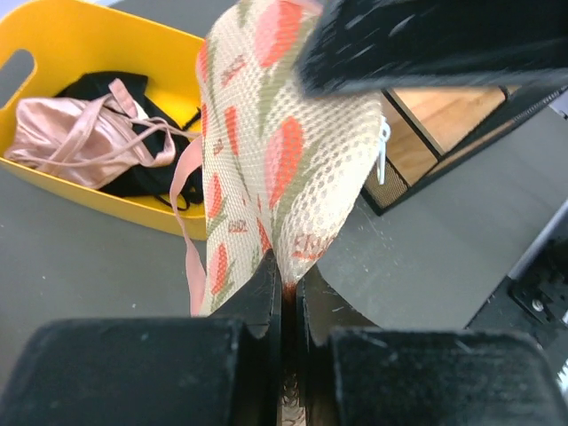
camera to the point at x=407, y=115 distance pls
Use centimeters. 33.5 centimeters
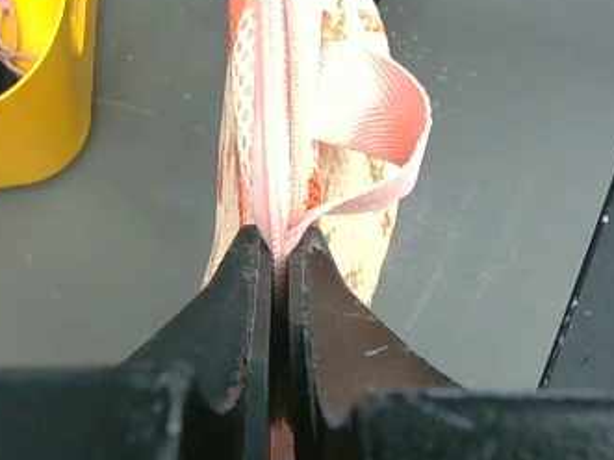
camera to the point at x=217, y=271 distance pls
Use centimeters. 11.3 centimeters
